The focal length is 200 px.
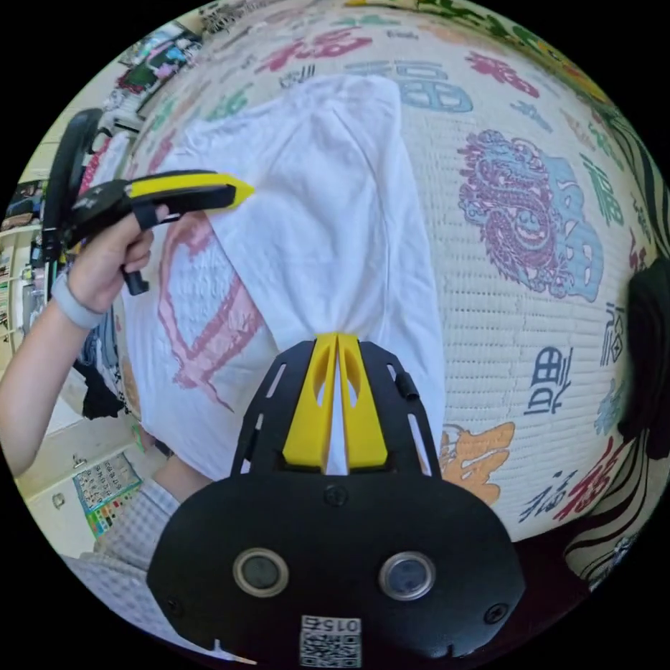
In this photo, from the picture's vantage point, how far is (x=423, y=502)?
1.56 inches

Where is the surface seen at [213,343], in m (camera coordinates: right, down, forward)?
(-0.145, 0.010, 0.216)

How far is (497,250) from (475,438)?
0.536 ft

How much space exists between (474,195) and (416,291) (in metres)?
0.10

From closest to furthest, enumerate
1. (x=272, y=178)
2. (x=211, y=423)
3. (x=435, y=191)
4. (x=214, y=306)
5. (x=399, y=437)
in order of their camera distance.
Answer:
(x=399, y=437)
(x=435, y=191)
(x=272, y=178)
(x=214, y=306)
(x=211, y=423)

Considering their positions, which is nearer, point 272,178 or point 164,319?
point 272,178

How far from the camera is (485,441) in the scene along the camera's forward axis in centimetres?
14.3

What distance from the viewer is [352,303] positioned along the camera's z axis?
16.3 cm

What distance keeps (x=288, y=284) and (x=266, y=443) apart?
0.461 feet

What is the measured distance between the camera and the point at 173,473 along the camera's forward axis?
0.29 metres

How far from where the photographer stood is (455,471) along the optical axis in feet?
0.51

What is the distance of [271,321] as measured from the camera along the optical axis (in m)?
0.18

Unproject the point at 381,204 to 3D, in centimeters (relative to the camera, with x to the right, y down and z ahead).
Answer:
(3.7, -10.4, 14.1)

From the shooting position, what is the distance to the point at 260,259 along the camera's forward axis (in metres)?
0.18

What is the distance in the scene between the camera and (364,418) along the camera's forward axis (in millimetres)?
70

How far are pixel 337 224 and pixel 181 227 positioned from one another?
237 mm

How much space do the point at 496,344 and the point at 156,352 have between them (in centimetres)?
47.3

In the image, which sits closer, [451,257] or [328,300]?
[451,257]

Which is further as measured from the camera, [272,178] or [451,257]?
[272,178]

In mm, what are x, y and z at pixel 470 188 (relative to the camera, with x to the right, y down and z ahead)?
(110, -121, 118)

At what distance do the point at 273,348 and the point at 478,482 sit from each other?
0.851ft

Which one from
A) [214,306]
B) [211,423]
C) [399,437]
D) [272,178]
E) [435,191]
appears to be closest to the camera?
[399,437]

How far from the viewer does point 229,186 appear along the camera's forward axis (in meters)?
0.15
